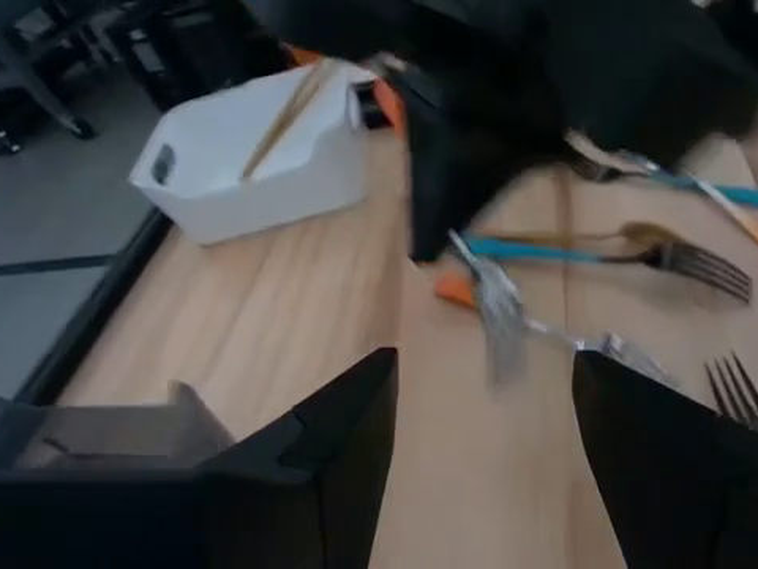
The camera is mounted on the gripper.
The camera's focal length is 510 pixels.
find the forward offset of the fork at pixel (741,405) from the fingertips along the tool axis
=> 0.132 meters or so.
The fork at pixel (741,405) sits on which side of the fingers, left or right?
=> I'm going with right.
